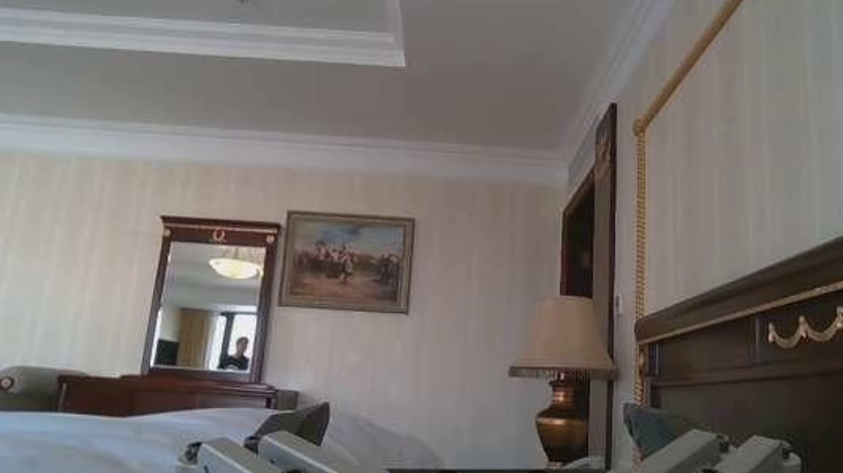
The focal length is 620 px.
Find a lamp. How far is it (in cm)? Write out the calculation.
Position in the image: (567, 351)
Edge pixels: (539, 307), (587, 439)
Size in the image = √((587 - 539)² + (439 - 307)²) = 140 px
Real size ≈ 53.9 cm
Depth = focal length · real size / size in the image = 620 · 53.9 / 140 = 238.7 cm
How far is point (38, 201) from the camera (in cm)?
388.0
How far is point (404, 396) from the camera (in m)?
3.668
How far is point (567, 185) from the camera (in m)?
3.922
